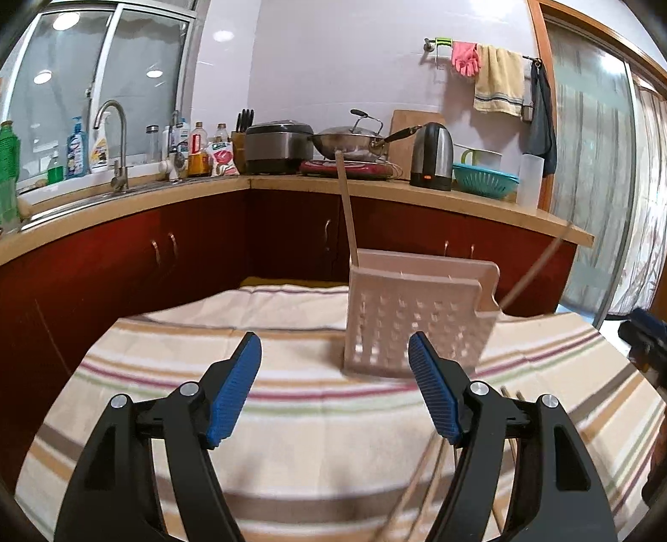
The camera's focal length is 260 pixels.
Which object, the striped cloth at x=165, y=379 or the spot at pixel x=222, y=286, has more distance to the camera? -> the spot at pixel x=222, y=286
I want to know how far the spot at pixel x=258, y=265 is from the camera. Measure in inches. -> 39.6 inches
Quick one: depth of the spot at pixel x=425, y=100 in inches? -> 39.7 inches
Give me the range from the camera to the spot at pixel x=254, y=405. Measure in inches. -> 10.1 inches
